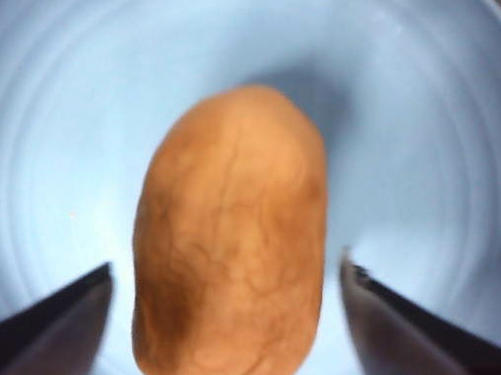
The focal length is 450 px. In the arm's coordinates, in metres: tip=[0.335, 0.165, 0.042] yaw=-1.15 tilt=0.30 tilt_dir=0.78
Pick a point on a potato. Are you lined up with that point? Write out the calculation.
Potato: pixel (231, 289)
Spot straight below the gripper: (228, 273)
Error right in the image ~ 0.004 m
Error up in the image ~ 0.005 m, after correcting for the viewing angle (in raw pixels, the point is below the landing spot)
Image right, in the arm's axes = (cos(yaw), sin(yaw)) = (cos(-1.15), sin(-1.15)) = (0.408, -0.913)
Image up, in the arm's axes = (-sin(yaw), cos(yaw)) = (0.913, 0.408)
Move = error right * image right + error up * image up = 0.004 * (0.408, -0.913) + 0.005 * (0.913, 0.408) = (0.006, -0.002) m
New position = tip + move = (0.335, 0.165) + (0.006, -0.002) = (0.341, 0.163) m
Length of the move = sqrt(0.006**2 + (-0.002)**2) = 0.006 m
Lined up (within 0.02 m)? 0.006 < 0.02, so yes
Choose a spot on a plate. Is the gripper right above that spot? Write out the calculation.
Plate: pixel (24, 149)
Spot straight below the gripper: (228, 273)
Error right in the image ~ -0.074 m
Error up in the image ~ 0.035 m
Image right, in the arm's axes = (cos(yaw), sin(yaw)) = (cos(-1.15), sin(-1.15)) = (0.408, -0.913)
Image up, in the arm's axes = (-sin(yaw), cos(yaw)) = (0.913, 0.408)
Move = error right * image right + error up * image up = -0.074 * (0.408, -0.913) + 0.035 * (0.913, 0.408) = (0.002, 0.082) m
New position = tip + move = (0.335, 0.165) + (0.002, 0.082) = (0.337, 0.247) m
Length of the move = sqrt(0.002**2 + 0.082**2) = 0.082 m
Lined up (within 0.02 m)? 0.082 >= 0.02, so no
